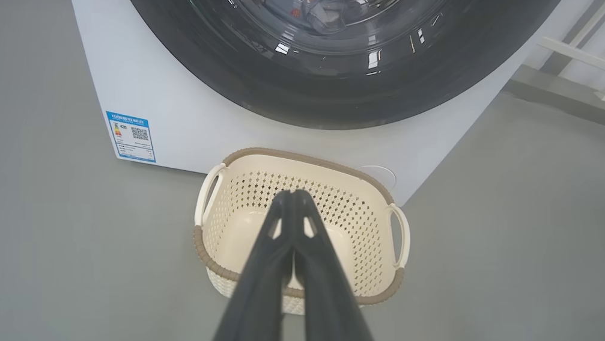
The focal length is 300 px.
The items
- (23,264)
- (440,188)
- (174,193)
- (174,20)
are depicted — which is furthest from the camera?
(440,188)

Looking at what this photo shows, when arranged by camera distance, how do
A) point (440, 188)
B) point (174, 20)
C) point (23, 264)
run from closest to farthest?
point (174, 20)
point (23, 264)
point (440, 188)

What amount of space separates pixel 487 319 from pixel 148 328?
0.514 meters

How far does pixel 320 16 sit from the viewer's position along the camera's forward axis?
1.262 ft

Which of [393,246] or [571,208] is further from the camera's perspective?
[571,208]

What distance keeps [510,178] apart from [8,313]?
3.339ft

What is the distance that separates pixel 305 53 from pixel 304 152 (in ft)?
0.579

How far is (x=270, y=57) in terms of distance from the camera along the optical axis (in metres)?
0.347

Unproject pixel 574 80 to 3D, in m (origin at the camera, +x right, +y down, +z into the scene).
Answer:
(1.156, -0.380, 1.182)

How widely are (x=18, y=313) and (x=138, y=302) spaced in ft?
0.457

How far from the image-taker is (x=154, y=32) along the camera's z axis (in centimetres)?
31.4

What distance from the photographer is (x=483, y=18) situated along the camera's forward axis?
0.288 m

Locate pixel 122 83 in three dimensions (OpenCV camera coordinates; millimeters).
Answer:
(-253, -121, 399)

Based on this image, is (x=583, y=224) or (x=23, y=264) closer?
(x=23, y=264)

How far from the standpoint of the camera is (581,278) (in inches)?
23.54

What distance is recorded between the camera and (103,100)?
0.422 metres

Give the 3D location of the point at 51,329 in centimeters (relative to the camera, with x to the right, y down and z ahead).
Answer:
(-30.8, 19.6, 36.2)

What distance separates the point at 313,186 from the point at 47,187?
1.442ft

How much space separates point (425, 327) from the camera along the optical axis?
0.464m

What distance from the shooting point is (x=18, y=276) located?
38.6 centimetres

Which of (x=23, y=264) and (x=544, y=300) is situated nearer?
(x=23, y=264)

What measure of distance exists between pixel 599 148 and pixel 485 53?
3.702 ft

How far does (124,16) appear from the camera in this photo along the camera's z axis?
32.6cm
